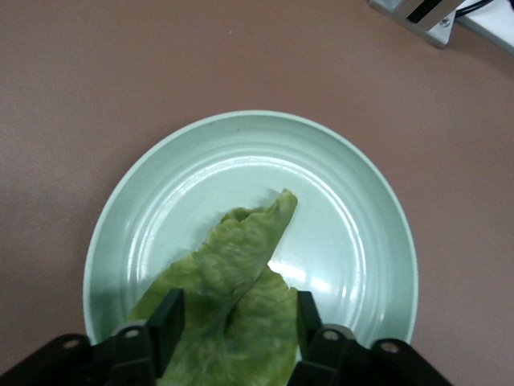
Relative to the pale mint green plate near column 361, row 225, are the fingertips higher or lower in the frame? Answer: lower
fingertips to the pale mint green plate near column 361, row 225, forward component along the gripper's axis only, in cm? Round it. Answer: 6 cm
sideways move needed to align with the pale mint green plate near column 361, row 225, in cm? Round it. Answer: 8 cm to the right
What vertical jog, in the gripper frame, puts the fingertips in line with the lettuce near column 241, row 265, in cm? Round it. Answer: 2 cm up
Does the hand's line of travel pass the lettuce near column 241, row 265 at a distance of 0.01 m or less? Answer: no
